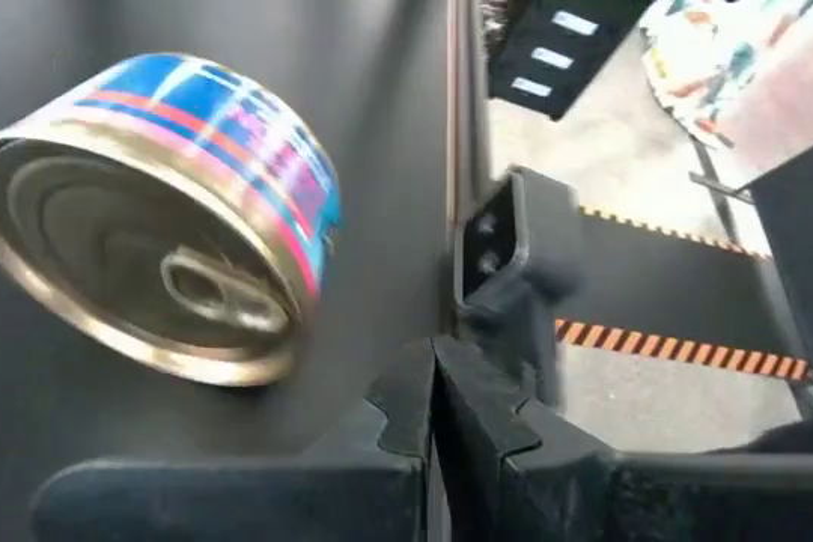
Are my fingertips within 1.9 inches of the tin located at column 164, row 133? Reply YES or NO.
NO
